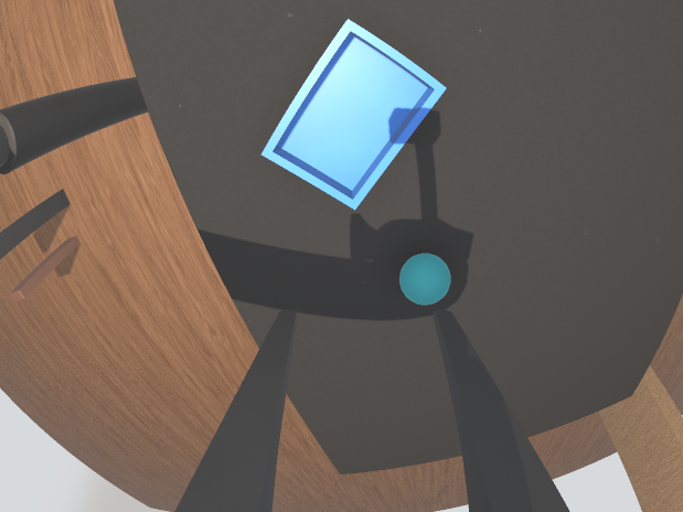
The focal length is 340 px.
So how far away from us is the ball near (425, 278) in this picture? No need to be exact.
337 millimetres.
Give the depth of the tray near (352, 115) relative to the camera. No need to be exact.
298 millimetres.
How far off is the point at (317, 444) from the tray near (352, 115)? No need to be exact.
2452 millimetres.
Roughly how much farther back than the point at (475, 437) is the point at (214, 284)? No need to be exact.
1365 millimetres.
